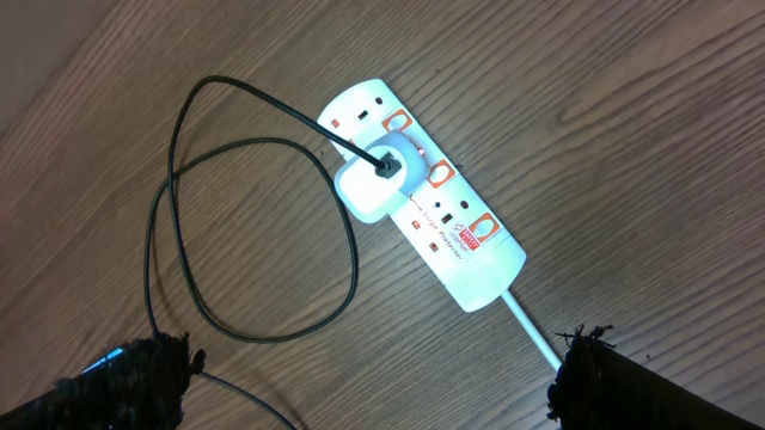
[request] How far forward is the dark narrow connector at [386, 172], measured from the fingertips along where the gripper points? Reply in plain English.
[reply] In the pointing direction, the distance still to close between the jaws and the dark narrow connector at [386, 172] is 18 centimetres.
